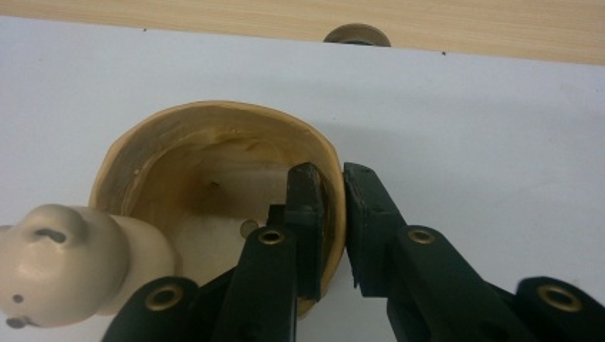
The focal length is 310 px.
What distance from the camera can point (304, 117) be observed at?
0.174m

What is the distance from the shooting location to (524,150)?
0.154m

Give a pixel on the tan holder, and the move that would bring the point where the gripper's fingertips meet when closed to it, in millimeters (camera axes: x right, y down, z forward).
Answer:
(216, 151), offset (-39, -15, -3)

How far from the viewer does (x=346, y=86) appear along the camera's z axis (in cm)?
17.7

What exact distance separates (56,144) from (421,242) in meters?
0.216

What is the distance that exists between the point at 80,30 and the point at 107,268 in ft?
0.728

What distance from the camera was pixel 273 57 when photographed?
18.9 centimetres

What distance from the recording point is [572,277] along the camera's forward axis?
13.4 centimetres

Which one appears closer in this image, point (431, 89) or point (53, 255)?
point (53, 255)

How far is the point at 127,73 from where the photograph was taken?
0.200 m

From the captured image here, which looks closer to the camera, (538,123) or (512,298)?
(512,298)

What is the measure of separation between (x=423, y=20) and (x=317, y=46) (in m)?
0.081

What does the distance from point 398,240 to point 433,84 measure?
0.425ft

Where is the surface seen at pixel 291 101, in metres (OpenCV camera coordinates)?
(-0.005, -0.040, 0.178)

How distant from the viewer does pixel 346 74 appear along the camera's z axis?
0.179 m

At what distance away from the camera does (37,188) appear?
0.179 metres

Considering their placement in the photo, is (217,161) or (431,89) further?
(431,89)

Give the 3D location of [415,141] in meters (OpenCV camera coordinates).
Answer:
(0.060, -0.015, 0.162)

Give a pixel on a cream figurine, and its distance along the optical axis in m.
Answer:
(67, 260), 0.063 m
